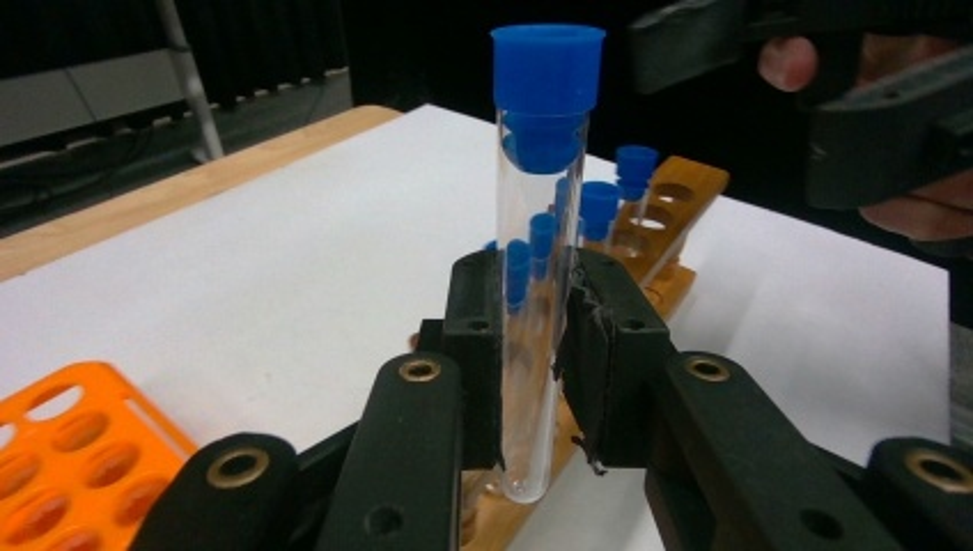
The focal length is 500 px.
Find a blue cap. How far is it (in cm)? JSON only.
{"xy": [600, 191], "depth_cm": 19.0}
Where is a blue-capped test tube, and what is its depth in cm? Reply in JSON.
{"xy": [545, 53], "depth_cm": 5.9}
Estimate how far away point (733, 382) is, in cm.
6.9
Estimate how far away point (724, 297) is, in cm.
33.3
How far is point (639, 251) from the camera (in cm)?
22.8
